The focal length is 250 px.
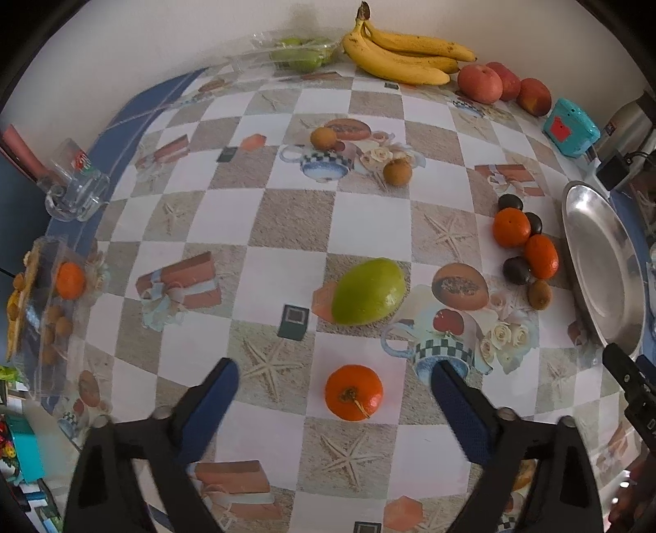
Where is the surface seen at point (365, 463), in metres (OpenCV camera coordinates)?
(0.024, 0.127, 0.150)

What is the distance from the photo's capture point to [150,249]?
0.676ft

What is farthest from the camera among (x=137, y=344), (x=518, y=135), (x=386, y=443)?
(x=518, y=135)

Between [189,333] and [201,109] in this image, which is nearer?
[189,333]

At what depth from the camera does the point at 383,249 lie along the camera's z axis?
0.197m

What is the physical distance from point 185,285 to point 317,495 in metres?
0.203

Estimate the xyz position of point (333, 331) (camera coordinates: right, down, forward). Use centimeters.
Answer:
(0.1, 3.1, 17.9)

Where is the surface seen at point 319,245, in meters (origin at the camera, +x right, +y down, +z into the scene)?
(-0.010, -0.034, 0.199)

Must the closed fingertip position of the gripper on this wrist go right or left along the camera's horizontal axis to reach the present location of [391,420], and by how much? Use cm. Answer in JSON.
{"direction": "right", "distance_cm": 4.3}

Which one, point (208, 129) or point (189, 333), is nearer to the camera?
point (189, 333)

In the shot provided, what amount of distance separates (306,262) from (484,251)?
0.518ft

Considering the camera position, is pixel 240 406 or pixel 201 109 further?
pixel 201 109

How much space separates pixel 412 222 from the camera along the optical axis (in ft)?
0.669

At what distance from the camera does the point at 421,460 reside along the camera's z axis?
0.485 ft

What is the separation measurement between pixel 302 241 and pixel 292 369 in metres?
0.101

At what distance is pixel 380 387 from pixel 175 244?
217 millimetres

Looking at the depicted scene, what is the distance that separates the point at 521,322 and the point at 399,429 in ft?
0.457

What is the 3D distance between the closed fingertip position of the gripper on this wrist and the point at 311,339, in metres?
0.050

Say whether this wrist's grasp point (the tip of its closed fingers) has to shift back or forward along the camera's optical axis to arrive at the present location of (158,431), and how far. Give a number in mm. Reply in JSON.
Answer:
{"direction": "back", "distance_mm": 77}

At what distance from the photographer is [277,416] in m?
0.163

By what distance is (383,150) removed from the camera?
0.229 m

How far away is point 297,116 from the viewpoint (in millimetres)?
249

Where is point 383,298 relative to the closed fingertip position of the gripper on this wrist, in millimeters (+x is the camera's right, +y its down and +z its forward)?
(32, -29, 23)

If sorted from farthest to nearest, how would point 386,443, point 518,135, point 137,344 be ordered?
point 518,135
point 137,344
point 386,443

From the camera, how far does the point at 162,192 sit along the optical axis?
22.8 centimetres

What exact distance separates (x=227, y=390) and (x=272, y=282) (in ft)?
0.365

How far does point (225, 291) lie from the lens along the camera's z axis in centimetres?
19.1
